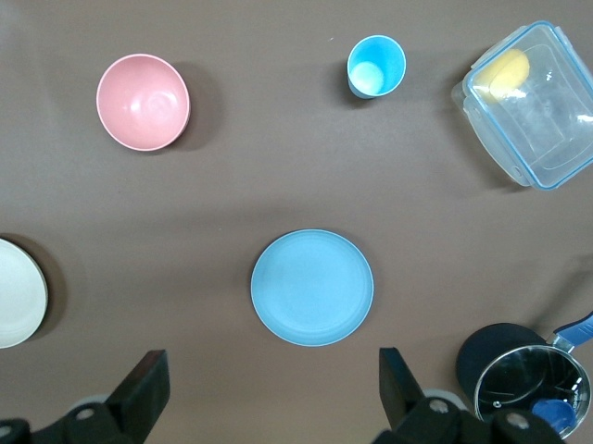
[INFO] the spot at pixel [140, 314] observed depth (centimetres): 62.6
[INFO] the spot at pixel [373, 376] range from camera (centimetres): 63.2
[INFO] camera-to-spot at pixel [6, 300] distance (centimetres): 59.2
[INFO] depth to the spot at pixel [489, 215] (centimetres): 58.3
[INFO] spatial distance the spot at pixel [88, 66] to the spot at pixel [6, 300] (centimetres): 40.9
